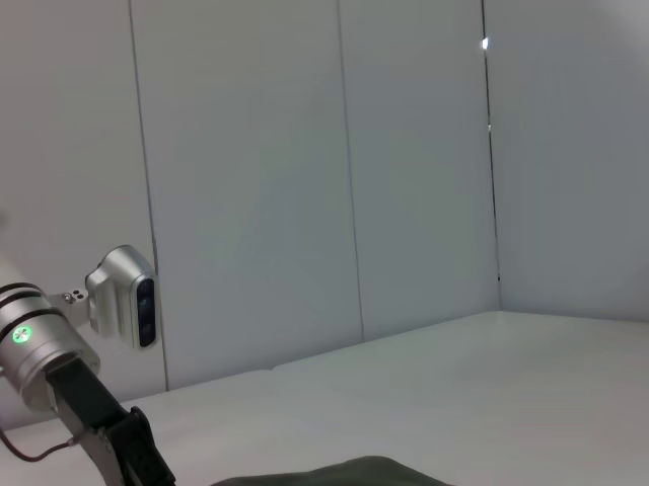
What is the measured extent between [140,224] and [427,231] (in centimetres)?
59.2

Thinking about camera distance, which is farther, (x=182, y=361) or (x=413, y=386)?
(x=182, y=361)

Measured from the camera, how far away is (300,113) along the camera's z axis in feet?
3.55

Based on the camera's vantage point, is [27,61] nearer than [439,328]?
Yes

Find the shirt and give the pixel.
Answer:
[345,474]

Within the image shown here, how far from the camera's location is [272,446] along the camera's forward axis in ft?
2.12

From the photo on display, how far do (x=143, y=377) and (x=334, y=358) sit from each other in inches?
11.97

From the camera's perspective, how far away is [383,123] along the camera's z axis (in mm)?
1195

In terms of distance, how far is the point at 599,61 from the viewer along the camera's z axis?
1.14 metres

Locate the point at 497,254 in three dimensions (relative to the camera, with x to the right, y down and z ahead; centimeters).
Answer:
(37.4, 2.1, 138.1)

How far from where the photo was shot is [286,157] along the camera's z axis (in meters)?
1.06

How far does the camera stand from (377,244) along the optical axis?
3.872 feet

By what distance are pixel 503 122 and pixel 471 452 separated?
3.013 feet

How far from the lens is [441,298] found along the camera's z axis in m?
1.28

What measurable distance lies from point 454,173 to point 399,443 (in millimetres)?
803

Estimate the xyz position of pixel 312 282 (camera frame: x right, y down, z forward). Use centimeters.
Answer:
(-3.1, 6.7, 109.1)

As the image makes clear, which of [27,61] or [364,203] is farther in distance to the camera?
[364,203]

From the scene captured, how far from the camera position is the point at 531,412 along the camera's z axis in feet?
2.22
